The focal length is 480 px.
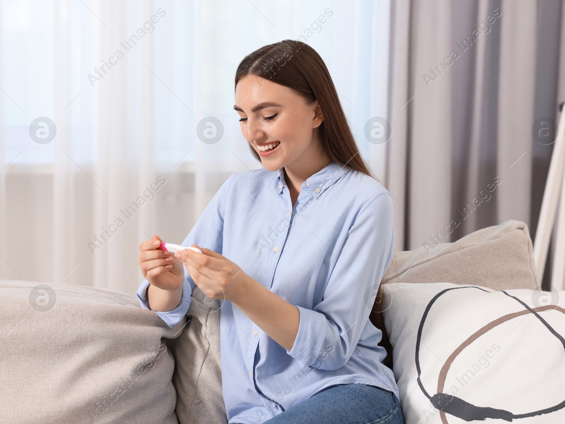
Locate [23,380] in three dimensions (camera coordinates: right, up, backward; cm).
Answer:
(-50, -33, -95)

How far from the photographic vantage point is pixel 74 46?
1978 mm

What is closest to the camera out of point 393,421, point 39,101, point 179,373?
point 393,421

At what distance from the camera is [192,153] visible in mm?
2117

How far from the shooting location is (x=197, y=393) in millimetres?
1097

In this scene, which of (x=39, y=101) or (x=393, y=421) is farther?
(x=39, y=101)

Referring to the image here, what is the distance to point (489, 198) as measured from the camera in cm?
227

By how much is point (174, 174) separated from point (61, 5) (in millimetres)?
790

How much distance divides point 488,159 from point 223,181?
1.26m

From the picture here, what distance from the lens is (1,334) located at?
0.96m

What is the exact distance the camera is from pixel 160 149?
6.86ft

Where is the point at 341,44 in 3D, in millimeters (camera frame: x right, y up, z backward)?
(260, 731, -2096)

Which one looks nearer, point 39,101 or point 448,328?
point 448,328

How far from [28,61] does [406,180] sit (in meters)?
1.69

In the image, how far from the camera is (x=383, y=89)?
2137 mm

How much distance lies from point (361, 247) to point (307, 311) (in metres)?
0.17

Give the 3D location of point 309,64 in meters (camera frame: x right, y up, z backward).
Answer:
(0.06, 0.32, -1.05)

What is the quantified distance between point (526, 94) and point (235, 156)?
1.34m

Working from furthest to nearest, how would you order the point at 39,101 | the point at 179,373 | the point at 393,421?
the point at 39,101 > the point at 179,373 > the point at 393,421

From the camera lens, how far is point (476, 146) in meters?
2.20

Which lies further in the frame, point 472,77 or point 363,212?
point 472,77

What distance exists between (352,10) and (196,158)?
934 mm

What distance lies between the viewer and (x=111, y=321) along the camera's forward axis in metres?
1.03
